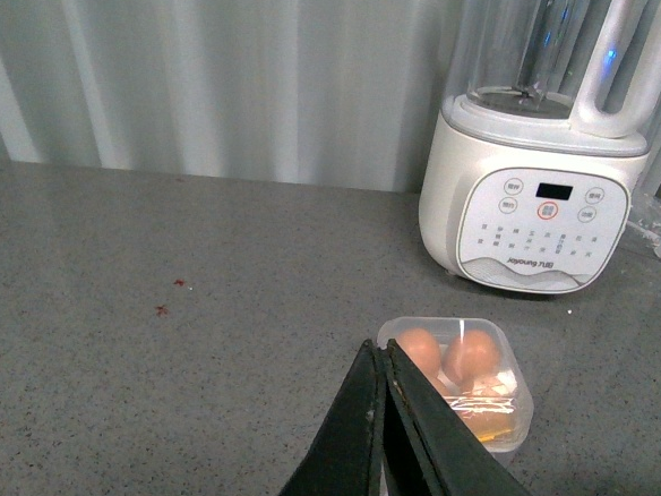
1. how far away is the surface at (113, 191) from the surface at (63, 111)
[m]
approx. 0.143 m
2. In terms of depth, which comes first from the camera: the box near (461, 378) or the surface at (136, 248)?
the box near (461, 378)
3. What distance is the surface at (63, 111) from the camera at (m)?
approx. 0.676 m
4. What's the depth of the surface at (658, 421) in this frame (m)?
approx. 0.343 m
